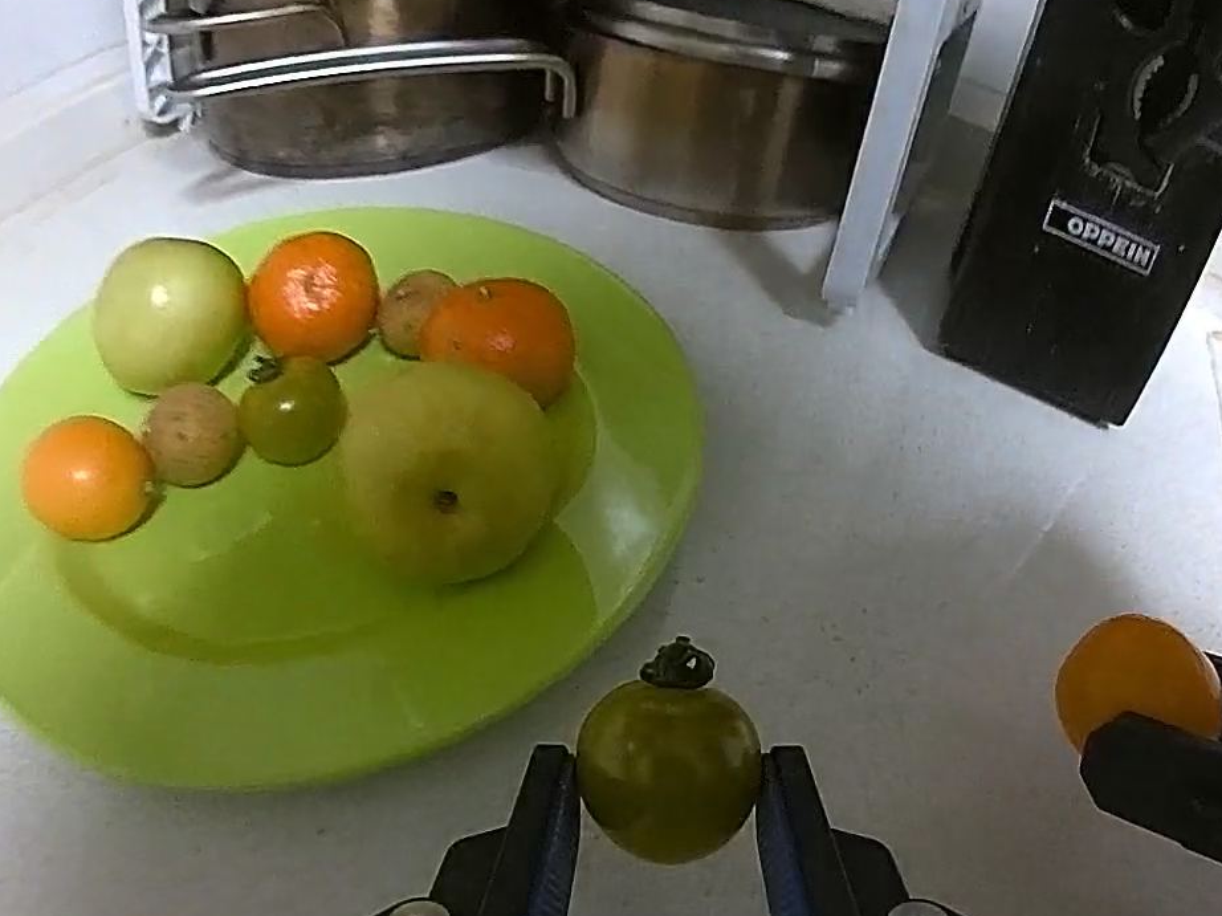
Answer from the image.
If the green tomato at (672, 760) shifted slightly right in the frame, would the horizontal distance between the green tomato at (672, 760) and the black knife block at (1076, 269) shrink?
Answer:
yes
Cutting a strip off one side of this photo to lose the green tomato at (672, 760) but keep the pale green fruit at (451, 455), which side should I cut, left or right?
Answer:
right
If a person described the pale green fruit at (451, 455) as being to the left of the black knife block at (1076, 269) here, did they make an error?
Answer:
no
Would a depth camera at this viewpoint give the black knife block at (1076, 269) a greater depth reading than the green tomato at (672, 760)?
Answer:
yes
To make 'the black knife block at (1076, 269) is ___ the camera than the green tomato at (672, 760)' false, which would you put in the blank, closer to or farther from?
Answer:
closer to
